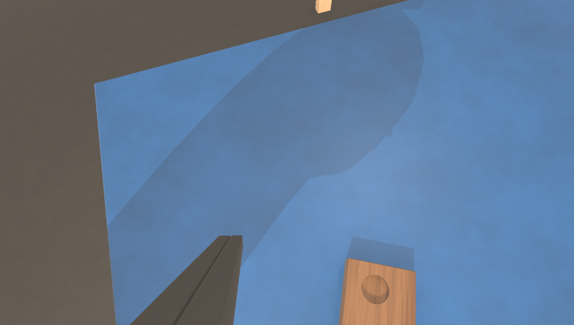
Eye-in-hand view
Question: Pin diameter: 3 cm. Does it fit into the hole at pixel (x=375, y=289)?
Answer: No.

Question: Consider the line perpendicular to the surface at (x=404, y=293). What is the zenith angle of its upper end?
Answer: 0 deg.

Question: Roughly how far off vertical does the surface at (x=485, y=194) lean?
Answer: 90 deg.

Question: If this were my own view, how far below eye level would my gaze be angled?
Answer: 65 deg.

